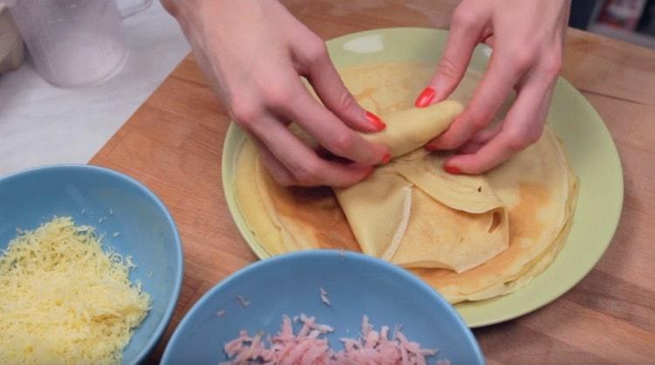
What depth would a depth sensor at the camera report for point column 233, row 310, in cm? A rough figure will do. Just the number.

58

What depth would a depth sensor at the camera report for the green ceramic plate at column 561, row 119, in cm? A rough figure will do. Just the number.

72

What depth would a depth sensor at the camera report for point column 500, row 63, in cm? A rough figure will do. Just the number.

63

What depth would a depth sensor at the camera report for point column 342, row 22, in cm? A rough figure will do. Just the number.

84

